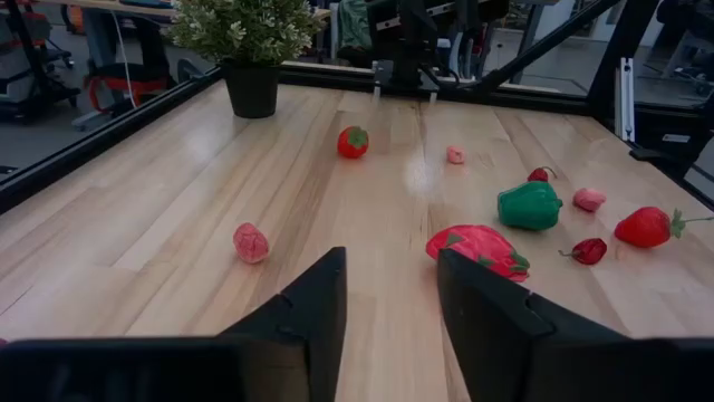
- Which half of the frame is the better place to drop a tool that must not touch the flattish red toy fruit at column 481, row 246, right or left? Answer in JSON.
- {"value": "left"}
- Suppose the left side of the image were blacked out. Would the flattish red toy fruit at column 481, row 246 be hidden? Answer in JSON.
- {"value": "no"}
- If the hand sits mid-frame, which side of it, right or left, has less room to spare because of the green toy pepper at column 530, row 206? Answer in JSON.
- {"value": "right"}
- When laying out callouts, which side of the green toy pepper at column 530, row 206, left or right, is farther from the gripper? Answer in JSON.
- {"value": "right"}
